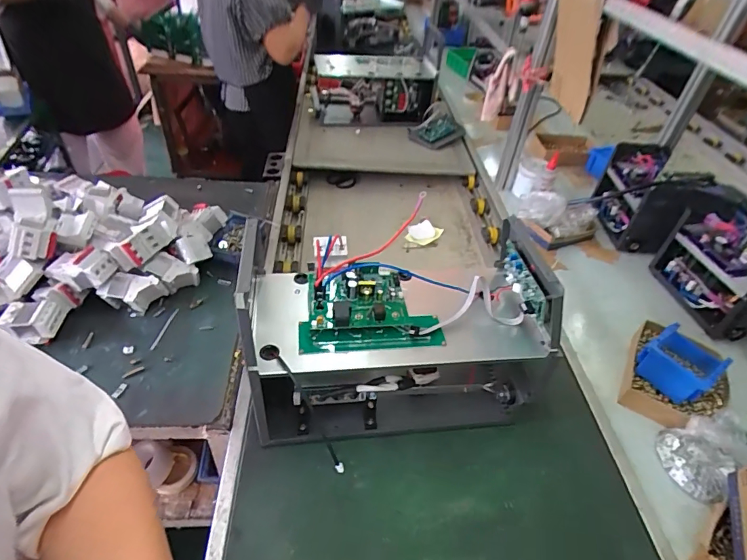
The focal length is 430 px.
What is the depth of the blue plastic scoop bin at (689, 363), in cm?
79.3
